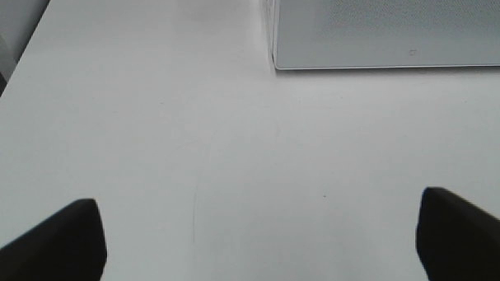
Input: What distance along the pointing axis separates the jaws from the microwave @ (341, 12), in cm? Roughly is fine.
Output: 37 cm
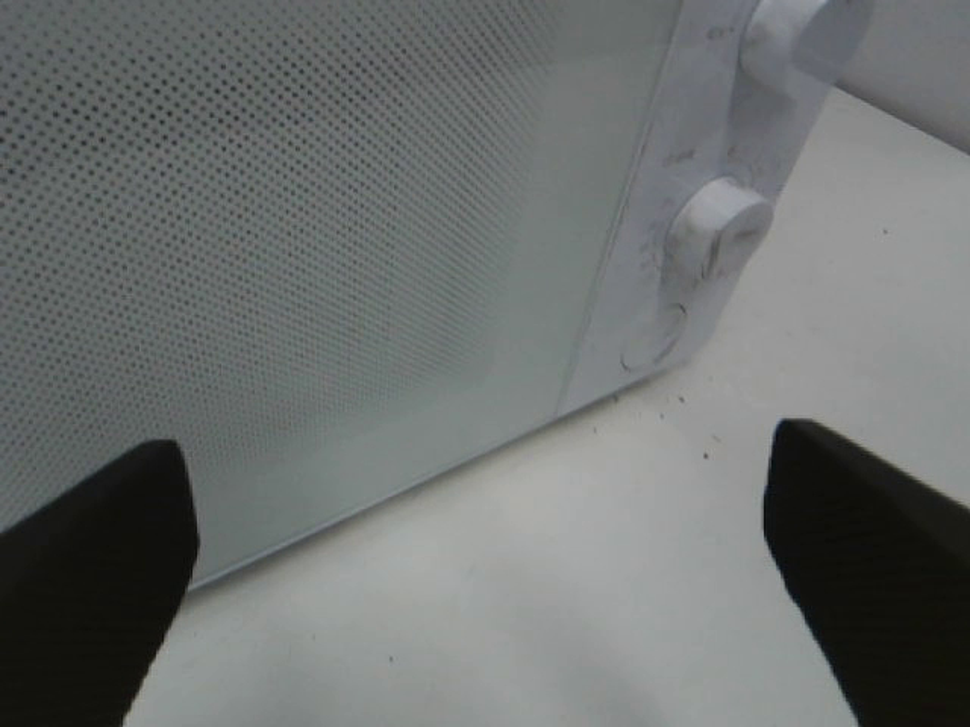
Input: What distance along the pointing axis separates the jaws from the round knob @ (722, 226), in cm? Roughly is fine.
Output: 15 cm
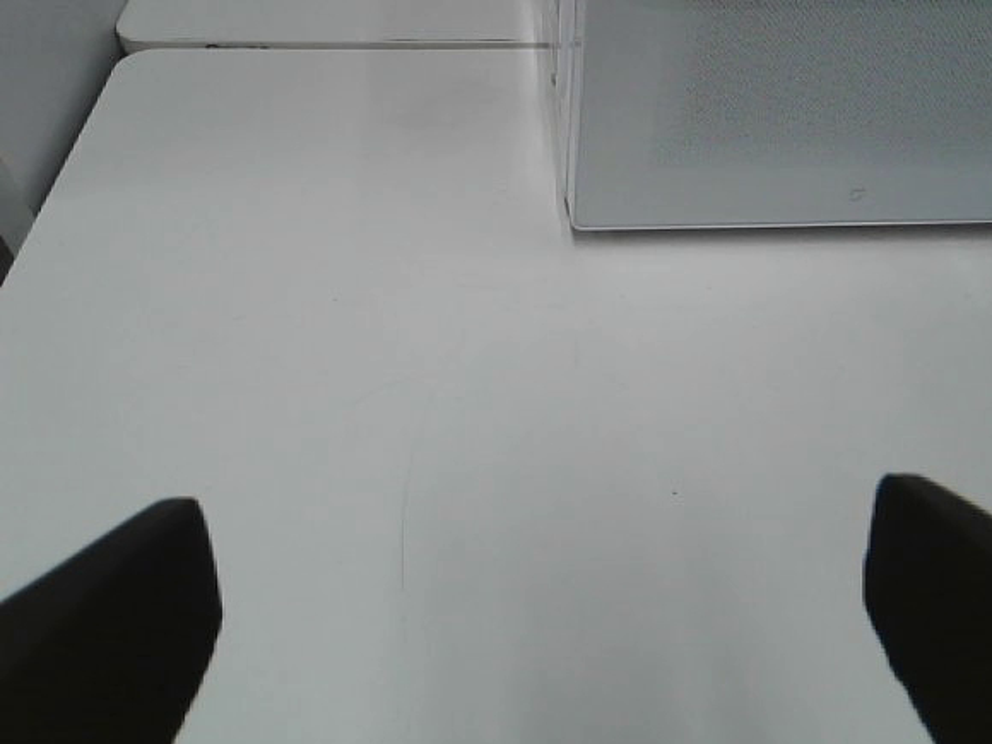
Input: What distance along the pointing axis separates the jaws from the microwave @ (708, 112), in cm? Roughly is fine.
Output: 37 cm
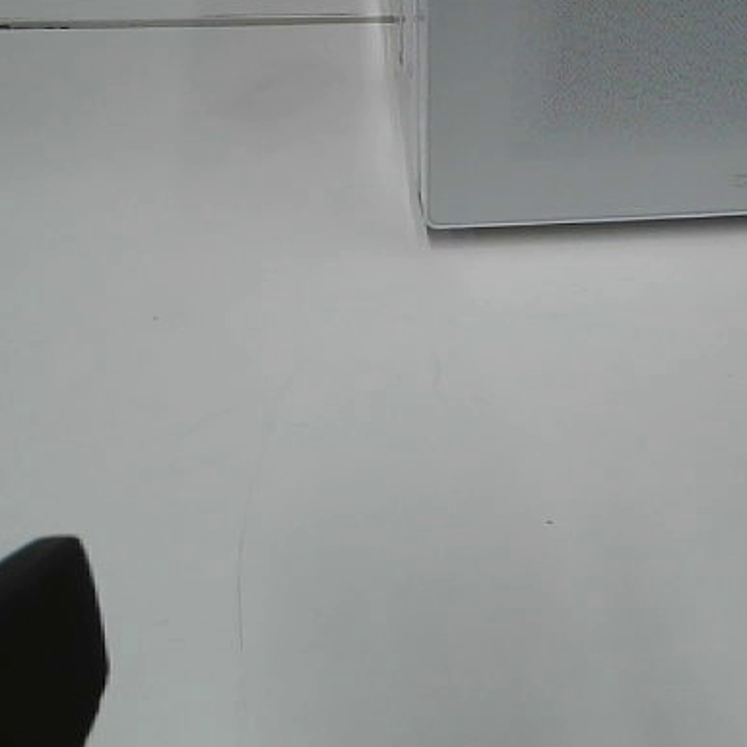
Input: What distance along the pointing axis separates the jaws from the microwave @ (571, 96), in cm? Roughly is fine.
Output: 37 cm
